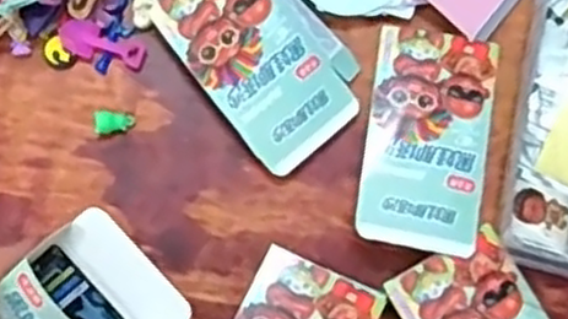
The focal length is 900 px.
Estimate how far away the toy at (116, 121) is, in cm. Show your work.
Edge pixels: (93, 123), (135, 119)
Physical size ≈ 2.4 cm
Size in pixels = √((135 − 93)² + (123 − 119)²) = 42 px
Depth = focal length × physical size / size in pixels = 900 × 2.4 / 42 = 51.4 cm
